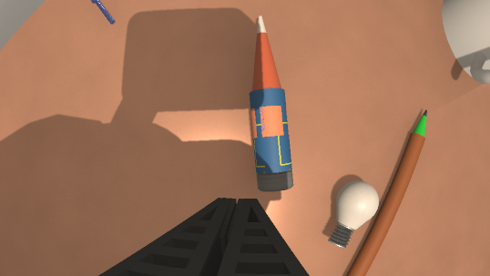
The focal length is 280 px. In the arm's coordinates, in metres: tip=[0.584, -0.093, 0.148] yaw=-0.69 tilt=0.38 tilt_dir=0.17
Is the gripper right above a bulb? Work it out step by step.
Bulb: pixel (353, 209)
Going straight down, the gripper lands at: (226, 190)
Gap right in the image ≈ 0.062 m
Gap up in the image ≈ -0.011 m
Image right, in the arm's axes = (cos(yaw), sin(yaw)) = (cos(-0.69), sin(-0.69)) = (0.771, -0.637)
Image up, in the arm's axes = (-sin(yaw), cos(yaw)) = (0.637, 0.771)
Move = gap right × image right + gap up × image up = 0.062 × (0.771, -0.637) + (-0.011) × (0.637, 0.771) = (0.041, -0.048) m
New position = tip + move = (0.584, -0.093) + (0.041, -0.048) = (0.625, -0.141) m
Distance to move = √(0.041² + (-0.048)²) = 0.063 m
Lined up (within 0.02 m)? 0.063 ≥ 0.02, so no
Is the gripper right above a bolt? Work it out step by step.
Bolt: pixel (96, 1)
Going straight down, the gripper lands at: (226, 190)
Gap right in the image ≈ -0.082 m
Gap up in the image ≈ 0.105 m
Image right, in the arm's axes = (cos(yaw), sin(yaw)) = (cos(-0.69), sin(-0.69)) = (0.771, -0.637)
Image up, in the arm's axes = (-sin(yaw), cos(yaw)) = (0.637, 0.771)
Move = gap right × image right + gap up × image up = -0.082 × (0.771, -0.637) + 0.105 × (0.637, 0.771) = (0.004, 0.133) m
New position = tip + move = (0.584, -0.093) + (0.004, 0.133) = (0.588, 0.040) m
Distance to move = √(0.004² + 0.133²) = 0.133 m
Lined up (within 0.02 m)? 0.133 ≥ 0.02, so no
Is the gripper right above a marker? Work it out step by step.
Marker: pixel (269, 120)
Going straight down, the gripper lands at: (226, 190)
Gap right in the image ≈ 0.018 m
Gap up in the image ≈ 0.036 m
Image right, in the arm's axes = (cos(yaw), sin(yaw)) = (cos(-0.69), sin(-0.69)) = (0.771, -0.637)
Image up, in the arm's axes = (-sin(yaw), cos(yaw)) = (0.637, 0.771)
Move = gap right × image right + gap up × image up = 0.018 × (0.771, -0.637) + 0.036 × (0.637, 0.771) = (0.037, 0.016) m
New position = tip + move = (0.584, -0.093) + (0.037, 0.016) = (0.621, -0.077) m
Distance to move = √(0.037² + 0.016²) = 0.040 m
Lined up (within 0.02 m)? 0.040 ≥ 0.02, so no
